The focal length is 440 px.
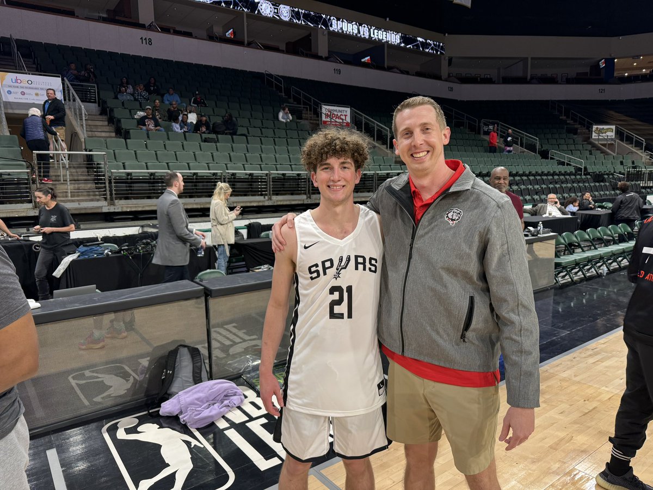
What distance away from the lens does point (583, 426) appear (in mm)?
2758

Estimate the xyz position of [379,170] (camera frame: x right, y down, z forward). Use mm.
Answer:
(1510, -2136, 12695)

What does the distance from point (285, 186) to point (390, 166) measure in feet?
13.3

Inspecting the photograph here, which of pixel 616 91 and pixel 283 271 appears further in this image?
pixel 616 91

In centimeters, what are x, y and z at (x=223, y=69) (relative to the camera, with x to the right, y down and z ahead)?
(-397, -675, 1698)

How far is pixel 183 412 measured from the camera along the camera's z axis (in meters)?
2.82

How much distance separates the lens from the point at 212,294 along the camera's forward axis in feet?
10.3

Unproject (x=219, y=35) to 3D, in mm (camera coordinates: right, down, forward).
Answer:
(-4798, -9413, 19812)

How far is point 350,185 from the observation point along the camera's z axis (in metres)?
1.66

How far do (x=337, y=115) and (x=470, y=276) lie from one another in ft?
47.5

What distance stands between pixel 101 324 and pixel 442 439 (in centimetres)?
222

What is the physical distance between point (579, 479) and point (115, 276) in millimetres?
5269

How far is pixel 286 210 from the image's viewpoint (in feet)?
36.0

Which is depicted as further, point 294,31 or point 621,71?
point 621,71

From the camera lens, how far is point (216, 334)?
10.7 feet

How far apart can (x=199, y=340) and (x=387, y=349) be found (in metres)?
1.93

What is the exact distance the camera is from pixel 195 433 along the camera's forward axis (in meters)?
2.71

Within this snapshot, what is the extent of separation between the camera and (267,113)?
1538cm

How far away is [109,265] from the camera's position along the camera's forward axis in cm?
555

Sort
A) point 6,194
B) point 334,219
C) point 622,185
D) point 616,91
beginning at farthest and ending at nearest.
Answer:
1. point 616,91
2. point 622,185
3. point 6,194
4. point 334,219

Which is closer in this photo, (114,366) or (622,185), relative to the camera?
(114,366)

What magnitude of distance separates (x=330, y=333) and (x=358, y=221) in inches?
17.1

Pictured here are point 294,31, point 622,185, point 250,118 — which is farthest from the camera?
point 294,31
